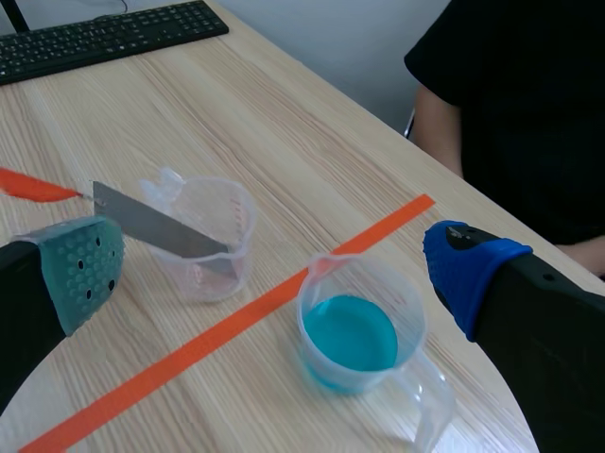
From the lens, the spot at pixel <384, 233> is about 16.4 in away.
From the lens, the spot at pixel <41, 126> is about 19.0 in away.
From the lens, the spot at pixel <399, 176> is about 18.8 in away.
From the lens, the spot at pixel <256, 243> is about 15.6 in away.
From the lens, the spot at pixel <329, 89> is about 23.3 in away.
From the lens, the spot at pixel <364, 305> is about 12.8 in away.
